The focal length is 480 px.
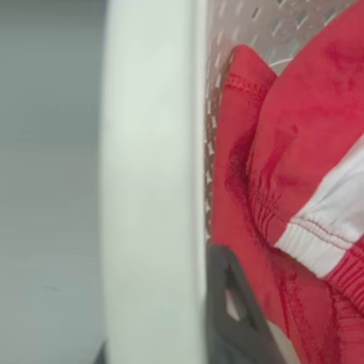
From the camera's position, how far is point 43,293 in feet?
0.67

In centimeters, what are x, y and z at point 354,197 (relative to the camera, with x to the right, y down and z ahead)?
(5.1, 0.5, 13.9)

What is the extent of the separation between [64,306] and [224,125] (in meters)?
0.11

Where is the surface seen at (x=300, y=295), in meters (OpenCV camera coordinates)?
(0.040, 0.038, 0.155)

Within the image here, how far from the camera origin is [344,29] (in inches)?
5.91

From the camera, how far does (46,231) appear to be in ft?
0.70

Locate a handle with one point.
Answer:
[145, 165]

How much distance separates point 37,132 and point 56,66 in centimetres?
3.3

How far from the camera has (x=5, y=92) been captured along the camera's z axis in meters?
0.23

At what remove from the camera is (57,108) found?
0.23 m

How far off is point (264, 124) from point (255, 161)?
1.2 cm

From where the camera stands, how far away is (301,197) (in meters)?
0.14

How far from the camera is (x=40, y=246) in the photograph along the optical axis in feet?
0.69

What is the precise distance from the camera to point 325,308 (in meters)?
0.15
